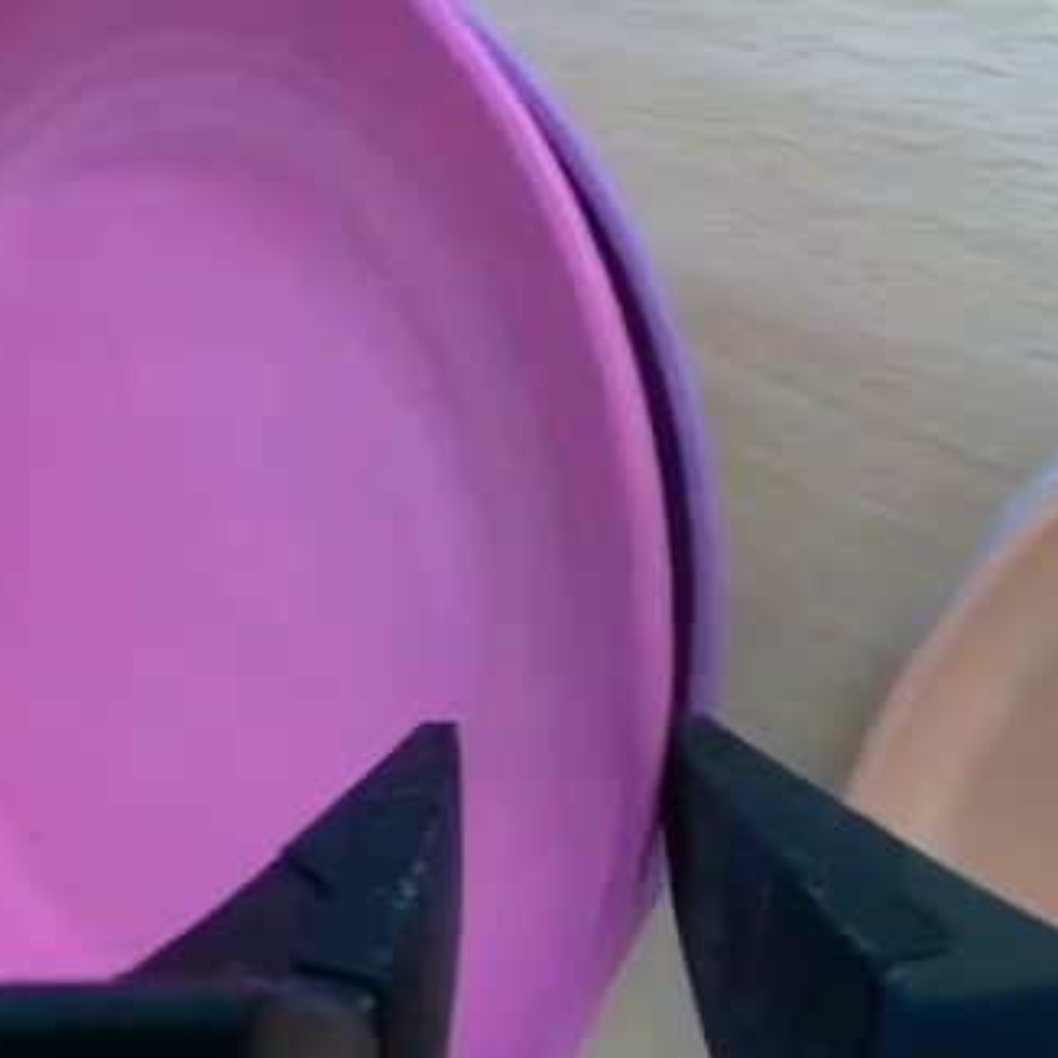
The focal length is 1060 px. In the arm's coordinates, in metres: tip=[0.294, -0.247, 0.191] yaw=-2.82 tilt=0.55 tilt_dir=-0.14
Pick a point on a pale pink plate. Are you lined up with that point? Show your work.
Pale pink plate: at (196, 481)
Going straight down, the gripper lands at: (698, 677)
Gap right in the image ≈ -0.075 m
Gap up in the image ≈ 0.027 m
Image right, in the arm's axes = (cos(yaw), sin(yaw)) = (cos(-2.82), sin(-2.82)) = (-0.949, -0.316)
Image up, in the arm's axes = (-sin(yaw), cos(yaw)) = (0.316, -0.949)
Move = gap right × image right + gap up × image up = -0.075 × (-0.949, -0.316) + 0.027 × (0.316, -0.949) = (0.080, -0.002) m
New position = tip + move = (0.294, -0.247) + (0.080, -0.002) = (0.374, -0.249) m
Distance to move = √(0.080² + (-0.002)²) = 0.080 m
Lined up (within 0.02 m)? 0.080 ≥ 0.02, so no
